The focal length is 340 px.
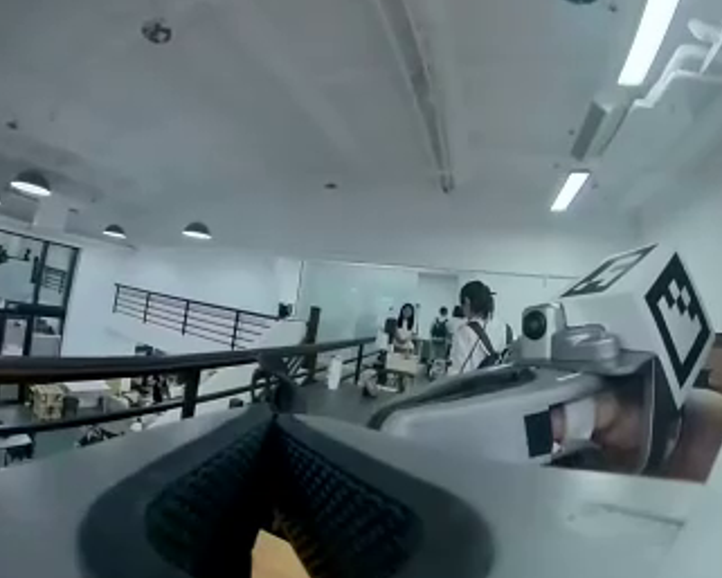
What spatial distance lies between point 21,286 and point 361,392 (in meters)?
7.865

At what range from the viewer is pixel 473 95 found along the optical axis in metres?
3.020

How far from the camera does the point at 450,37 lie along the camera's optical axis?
7.488 feet

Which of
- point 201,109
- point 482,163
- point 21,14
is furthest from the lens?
point 482,163

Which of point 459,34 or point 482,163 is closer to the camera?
point 459,34

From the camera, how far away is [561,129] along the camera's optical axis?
340.4cm

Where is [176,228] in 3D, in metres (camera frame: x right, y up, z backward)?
(-3.544, 1.153, -5.824)

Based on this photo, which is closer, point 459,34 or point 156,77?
point 459,34

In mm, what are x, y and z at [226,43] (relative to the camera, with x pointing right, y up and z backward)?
(-1107, 2209, -2392)

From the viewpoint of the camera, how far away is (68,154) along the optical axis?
13.128 feet

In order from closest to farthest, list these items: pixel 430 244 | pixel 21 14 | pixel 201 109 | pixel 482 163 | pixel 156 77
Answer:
pixel 21 14, pixel 156 77, pixel 201 109, pixel 482 163, pixel 430 244

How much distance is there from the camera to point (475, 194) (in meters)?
5.427

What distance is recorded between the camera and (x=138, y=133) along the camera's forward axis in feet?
12.331

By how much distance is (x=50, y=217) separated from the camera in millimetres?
4575

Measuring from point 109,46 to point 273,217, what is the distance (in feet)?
12.639

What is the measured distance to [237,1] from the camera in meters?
1.924

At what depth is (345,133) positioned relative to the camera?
401.4 cm

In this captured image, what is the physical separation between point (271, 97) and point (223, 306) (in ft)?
13.280

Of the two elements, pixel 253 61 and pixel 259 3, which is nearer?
pixel 259 3

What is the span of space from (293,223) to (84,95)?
3.818 m

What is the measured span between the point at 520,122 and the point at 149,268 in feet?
22.044

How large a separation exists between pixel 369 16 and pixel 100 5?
7.505ft

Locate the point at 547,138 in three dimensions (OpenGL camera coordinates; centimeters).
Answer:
(222.6, 164.7, -363.7)
